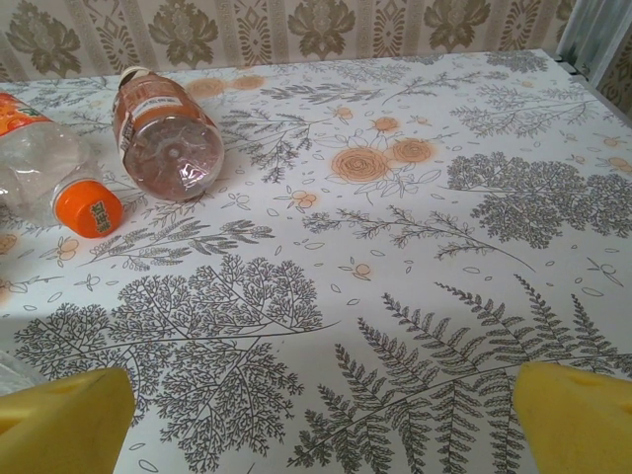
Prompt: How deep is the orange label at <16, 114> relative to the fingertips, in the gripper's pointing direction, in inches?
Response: 6.9

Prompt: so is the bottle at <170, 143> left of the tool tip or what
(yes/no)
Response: yes

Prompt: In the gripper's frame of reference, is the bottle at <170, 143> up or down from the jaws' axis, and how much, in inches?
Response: 1.1 up

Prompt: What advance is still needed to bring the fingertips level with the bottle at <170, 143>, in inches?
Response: 5.8

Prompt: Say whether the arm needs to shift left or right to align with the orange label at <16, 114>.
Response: left

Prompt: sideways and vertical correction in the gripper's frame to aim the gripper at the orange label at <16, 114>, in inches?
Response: 7.3 left; 1.6 up

